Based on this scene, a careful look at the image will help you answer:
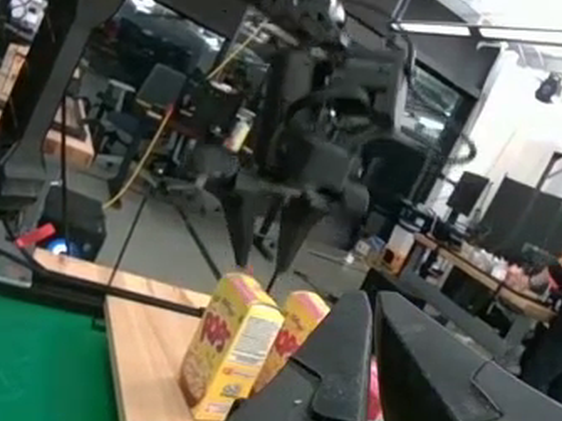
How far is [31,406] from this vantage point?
1.652ft

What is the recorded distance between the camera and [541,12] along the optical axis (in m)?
4.338

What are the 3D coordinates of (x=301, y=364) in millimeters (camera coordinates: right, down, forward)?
(3, 21, 74)

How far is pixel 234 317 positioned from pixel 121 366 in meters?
0.133

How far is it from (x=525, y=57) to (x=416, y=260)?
2.284 m

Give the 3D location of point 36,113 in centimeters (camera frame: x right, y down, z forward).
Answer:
(-26.4, -10.5, 62.2)

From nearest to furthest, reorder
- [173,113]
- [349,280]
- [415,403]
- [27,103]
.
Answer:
[415,403]
[27,103]
[173,113]
[349,280]

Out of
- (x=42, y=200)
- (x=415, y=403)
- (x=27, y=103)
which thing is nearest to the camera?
(x=415, y=403)

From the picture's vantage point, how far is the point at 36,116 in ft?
2.048

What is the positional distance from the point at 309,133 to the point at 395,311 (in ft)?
1.365

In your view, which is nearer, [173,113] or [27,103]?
[27,103]

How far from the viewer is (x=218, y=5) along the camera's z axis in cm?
57.6

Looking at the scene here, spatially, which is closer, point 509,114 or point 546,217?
point 546,217

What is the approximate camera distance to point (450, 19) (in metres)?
4.799

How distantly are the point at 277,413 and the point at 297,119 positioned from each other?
45.6 cm

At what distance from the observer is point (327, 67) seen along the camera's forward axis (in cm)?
51.0

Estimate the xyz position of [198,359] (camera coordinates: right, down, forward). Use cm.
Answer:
(-7.9, 14.5, 53.6)

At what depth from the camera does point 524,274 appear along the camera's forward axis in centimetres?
328.0

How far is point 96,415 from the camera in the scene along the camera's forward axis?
1.738 feet

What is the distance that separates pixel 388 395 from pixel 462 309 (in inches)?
143.41

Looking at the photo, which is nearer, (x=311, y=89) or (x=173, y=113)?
(x=311, y=89)

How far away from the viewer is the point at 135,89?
12.907 feet

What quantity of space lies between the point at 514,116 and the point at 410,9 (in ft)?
4.444
